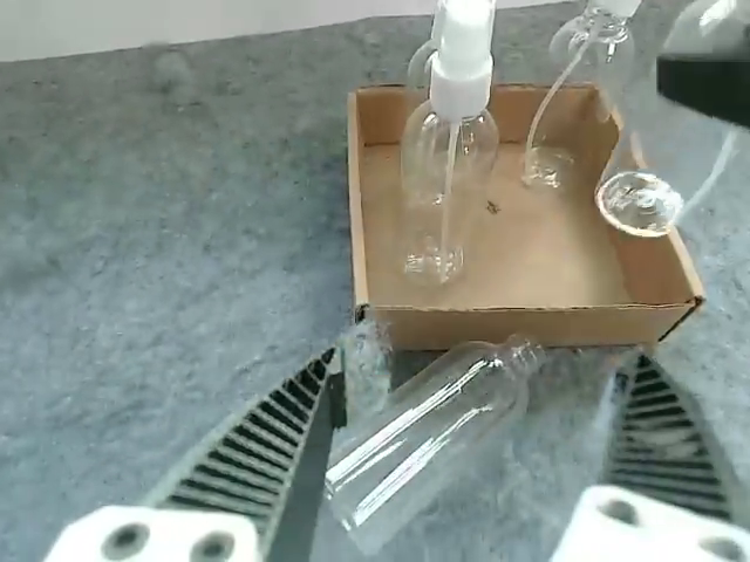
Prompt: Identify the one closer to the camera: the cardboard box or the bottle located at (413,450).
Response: The bottle.

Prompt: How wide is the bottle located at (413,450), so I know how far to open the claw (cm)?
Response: 4.4 centimeters.

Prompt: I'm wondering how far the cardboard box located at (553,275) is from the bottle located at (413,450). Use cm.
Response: 12.3 centimeters.

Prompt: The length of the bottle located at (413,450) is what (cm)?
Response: 11.9 centimeters.

